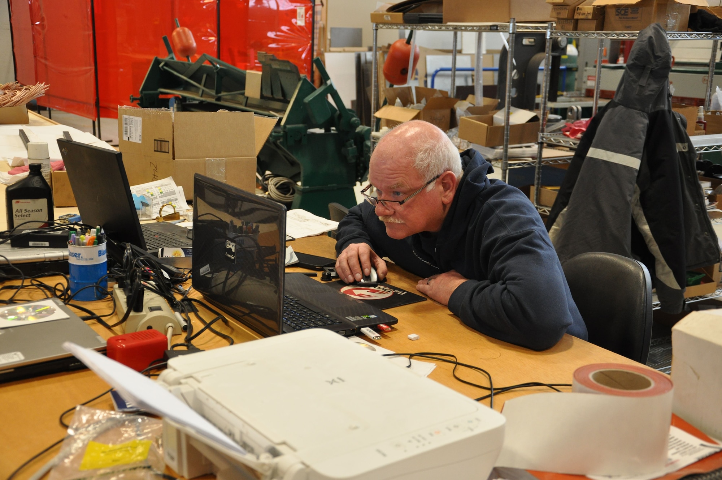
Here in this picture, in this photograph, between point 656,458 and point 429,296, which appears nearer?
point 656,458

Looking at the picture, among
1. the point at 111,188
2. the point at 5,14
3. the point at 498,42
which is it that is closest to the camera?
the point at 111,188

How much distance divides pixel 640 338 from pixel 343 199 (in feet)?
8.37

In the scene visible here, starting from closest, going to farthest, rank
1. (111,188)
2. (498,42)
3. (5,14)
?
1. (111,188)
2. (5,14)
3. (498,42)

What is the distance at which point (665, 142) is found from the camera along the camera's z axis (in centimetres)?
239

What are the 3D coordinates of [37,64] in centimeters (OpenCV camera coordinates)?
(-314, -171, 637)

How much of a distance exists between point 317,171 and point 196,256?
2211mm

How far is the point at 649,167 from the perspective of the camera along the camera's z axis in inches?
96.7

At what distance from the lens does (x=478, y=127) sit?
3.34 m

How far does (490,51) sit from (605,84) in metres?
2.81

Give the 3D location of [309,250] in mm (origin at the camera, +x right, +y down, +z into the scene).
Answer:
(-161, 33, 2072)

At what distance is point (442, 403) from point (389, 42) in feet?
25.7

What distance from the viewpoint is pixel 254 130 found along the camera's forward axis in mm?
2617

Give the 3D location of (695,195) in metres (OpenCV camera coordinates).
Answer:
(1.28, -0.17, 2.51)

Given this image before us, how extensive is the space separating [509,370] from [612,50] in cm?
575

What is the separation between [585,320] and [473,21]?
2271 millimetres

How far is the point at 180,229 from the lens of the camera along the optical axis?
84.9 inches

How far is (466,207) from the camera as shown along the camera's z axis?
65.7 inches

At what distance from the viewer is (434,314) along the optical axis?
157cm

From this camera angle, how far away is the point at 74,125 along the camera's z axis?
6.50 meters

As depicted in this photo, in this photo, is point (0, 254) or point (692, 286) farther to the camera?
point (692, 286)

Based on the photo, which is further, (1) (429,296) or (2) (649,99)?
(2) (649,99)

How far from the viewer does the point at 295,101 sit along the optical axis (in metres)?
3.53
